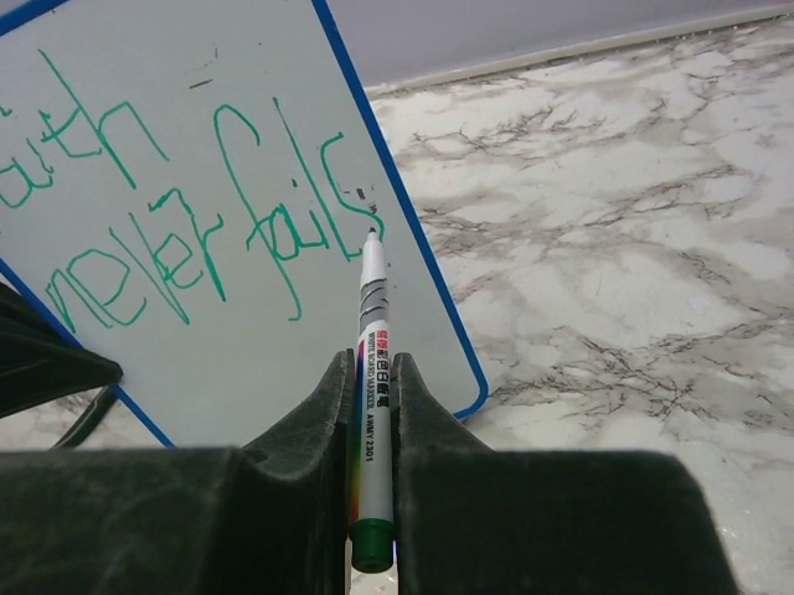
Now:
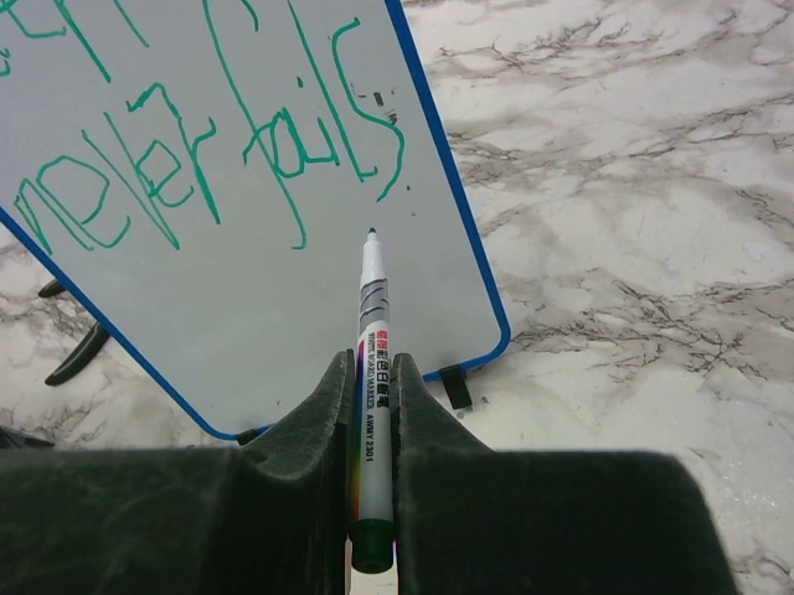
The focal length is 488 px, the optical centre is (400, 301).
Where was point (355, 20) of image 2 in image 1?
[339, 134]
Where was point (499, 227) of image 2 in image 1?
[473, 292]
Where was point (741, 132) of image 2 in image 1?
[677, 202]
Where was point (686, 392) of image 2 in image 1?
[649, 435]
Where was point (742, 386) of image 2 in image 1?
[697, 427]
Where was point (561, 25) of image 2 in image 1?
[518, 113]
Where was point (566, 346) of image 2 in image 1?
[539, 399]
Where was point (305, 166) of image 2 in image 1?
[300, 250]
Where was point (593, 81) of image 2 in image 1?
[549, 160]
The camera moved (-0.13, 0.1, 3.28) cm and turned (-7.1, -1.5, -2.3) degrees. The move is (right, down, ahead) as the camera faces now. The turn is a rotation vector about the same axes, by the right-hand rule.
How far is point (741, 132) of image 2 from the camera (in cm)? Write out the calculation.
Same point in image 1: (677, 202)
Lens distortion: small
Without the rotation = (677, 202) rotated by (7.1, 1.5, 2.3) degrees = (709, 147)
Parallax in x = 709 - 741 = -32 px
Pixels from centre = 709 - 400 = 309 px
Depth = (focal length * move right - pixels from centre * move ahead) / parallax = (488 * (-0.13) - 309 * 3.28) / (-32) = (-63.44 - 1013.52) / (-32) = -1076.96 / (-32) = 33.7 cm
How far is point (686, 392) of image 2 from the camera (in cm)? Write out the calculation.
Same point in image 1: (649, 435)
Lens distortion: small
Without the rotation = (649, 435) rotated by (7.1, 1.5, 2.3) degrees = (654, 383)
Parallax in x = 654 - 686 = -32 px
Pixels from centre = 654 - 400 = 254 px
Depth = (focal length * move right - pixels from centre * move ahead) / parallax = (488 * (-0.13) - 254 * 3.28) / (-32) = (-63.44 - 833.12) / (-32) = -896.56 / (-32) = 28.0 cm
